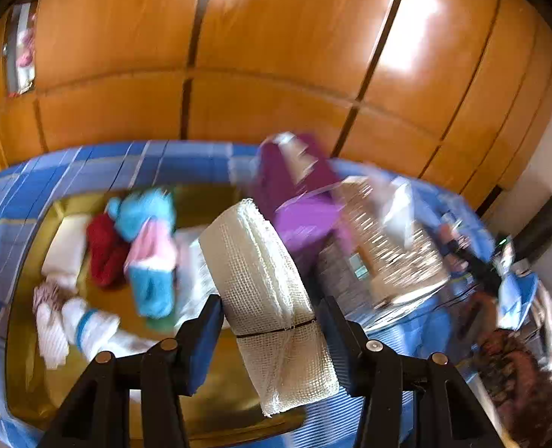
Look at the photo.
deeper of the patterned basket at <389, 240> and the gold tray at <216, 416>:
patterned basket
the spot at <378, 334> range from camera (cm):
24
farther object (the spot at <158, 194> | the purple package at <299, 202>):
spot at <158, 194>
the red cloth at <102, 248> compared to the spot at <227, 104>, nearer:
red cloth at <102, 248>
the spot at <272, 59> z distance from camera (cm):
38
